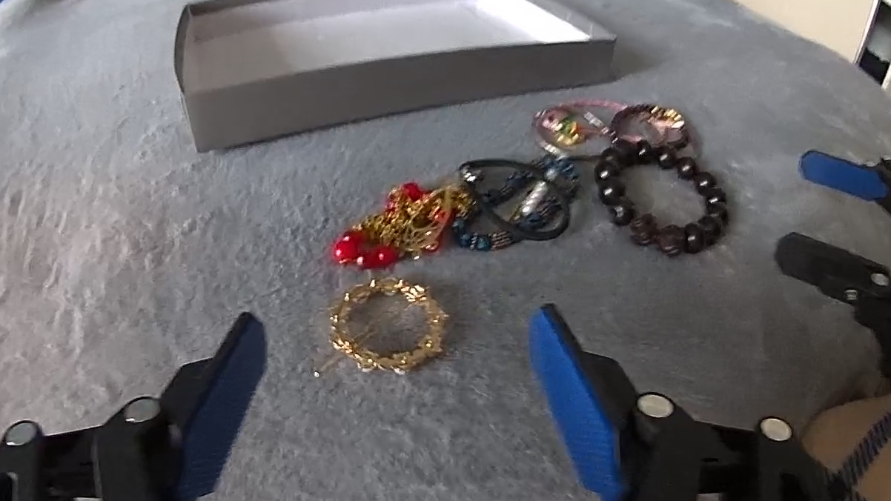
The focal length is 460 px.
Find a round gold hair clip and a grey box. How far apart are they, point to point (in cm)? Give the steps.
Round gold hair clip: pixel (399, 362), depth ≈ 14.0 cm
Grey box: pixel (280, 61), depth ≈ 31.6 cm
Offset in the image plane ≈ 17.6 cm
Depth offset = 31.6 - 14.0 = 17.6 cm
Straight-line distance = sqrt(offset in the image plane^2 + depth offset^2) = sqrt(17.6^2 + 17.6^2) = 24.9 cm
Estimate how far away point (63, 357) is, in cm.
13.1
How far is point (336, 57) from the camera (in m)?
0.322
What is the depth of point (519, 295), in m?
0.166
